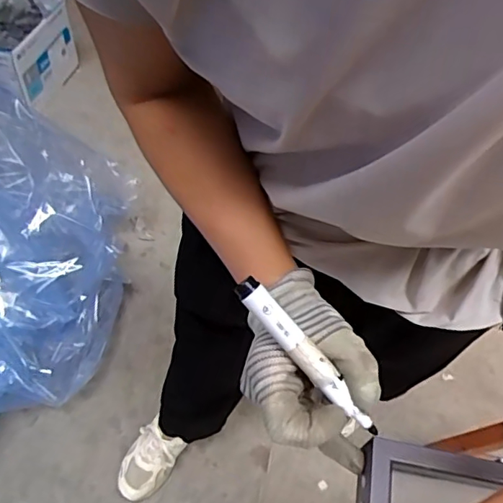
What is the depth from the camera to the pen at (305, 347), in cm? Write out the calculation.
Edge pixels: (242, 283), (377, 435)
True size across the line of sight ≈ 12.5 cm
Apparent size = √((377 - 242)² + (435 - 283)²) = 203 px
Focal length ≈ 510 px
Distance = focal length × true size / apparent size = 510 × 12.5 / 203 = 31.4 cm
